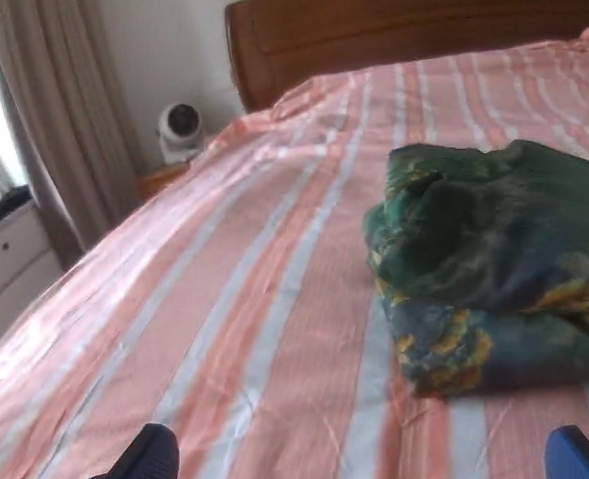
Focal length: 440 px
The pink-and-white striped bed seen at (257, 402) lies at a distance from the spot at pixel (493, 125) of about 94.1 cm.
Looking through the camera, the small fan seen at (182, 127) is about 204.6 cm away.
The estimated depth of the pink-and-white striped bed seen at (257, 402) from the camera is 35.8 cm.
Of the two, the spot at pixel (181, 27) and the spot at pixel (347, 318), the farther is the spot at pixel (181, 27).
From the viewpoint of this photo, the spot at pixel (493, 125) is 100.5 cm away.
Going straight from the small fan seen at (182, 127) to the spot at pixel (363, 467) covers 200.0 cm.
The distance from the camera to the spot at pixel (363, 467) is 26.9 cm.
